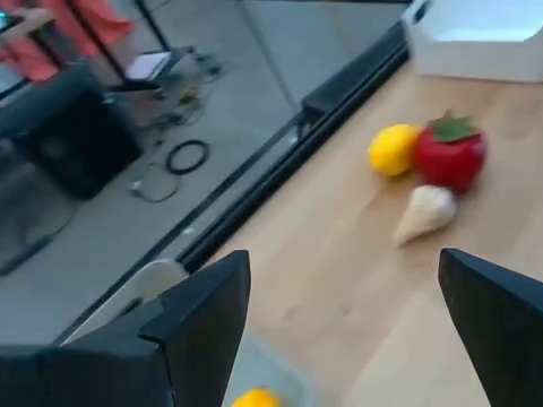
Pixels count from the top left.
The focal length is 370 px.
For someone facing the lens head-on, which arm, right or left, would have to reach across their body to touch the garlic bulb at pixel (431, 209)?
Answer: right
Sideways bump of the garlic bulb at pixel (431, 209) with the gripper: leading edge is right or left, camera view?
Answer: right
If a grasp were aimed at the exact centre of this view, on which side of the gripper would the red tomato at pixel (450, 147) be, right or left?
Answer: right
If y counts upward from the bottom of the image, does max(y of the garlic bulb at pixel (431, 209), y of the red tomato at pixel (450, 147)) equal the y of the garlic bulb at pixel (431, 209)?
Answer: no
To lose sight of the red tomato at pixel (450, 147) as quickly as possible by panning, which way should the camera go, right or left?
Answer: left
